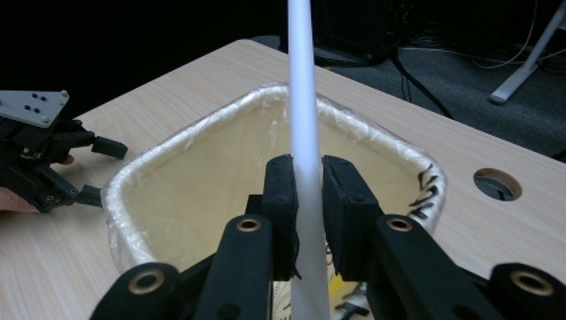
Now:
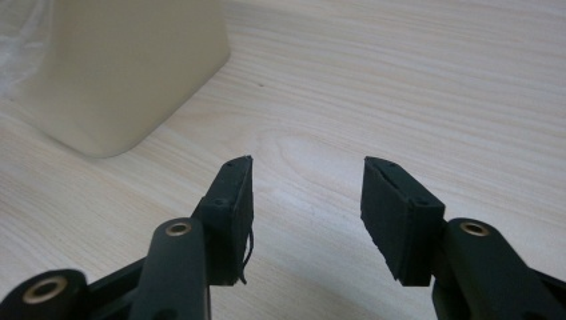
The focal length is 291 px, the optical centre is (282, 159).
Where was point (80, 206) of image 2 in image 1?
out of view
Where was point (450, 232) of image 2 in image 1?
on the gripper
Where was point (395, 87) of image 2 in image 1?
out of view
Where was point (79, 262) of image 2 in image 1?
out of view
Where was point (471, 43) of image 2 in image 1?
out of view
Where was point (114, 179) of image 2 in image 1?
out of view
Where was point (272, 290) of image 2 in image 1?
out of view
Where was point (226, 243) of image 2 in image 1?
on the gripper
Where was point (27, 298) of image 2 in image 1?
on the gripper
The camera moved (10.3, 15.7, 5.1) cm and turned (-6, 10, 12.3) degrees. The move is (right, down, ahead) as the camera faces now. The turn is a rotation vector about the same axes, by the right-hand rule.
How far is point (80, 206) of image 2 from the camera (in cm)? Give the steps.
Same point in image 1: out of view, so can't triangulate
Depth ≈ 16.4 cm
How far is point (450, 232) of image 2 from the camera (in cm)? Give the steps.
Same point in image 1: it moves with the camera, so can't triangulate
Depth ≈ 6.5 cm
